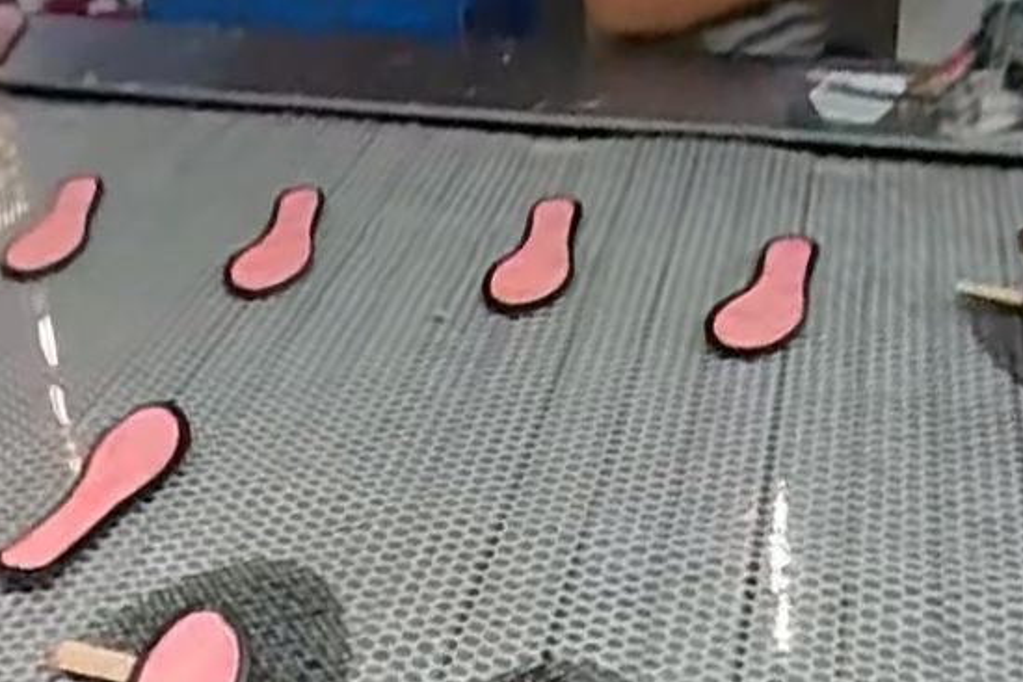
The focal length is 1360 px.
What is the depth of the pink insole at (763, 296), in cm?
134.7
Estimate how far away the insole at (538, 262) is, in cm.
144.1
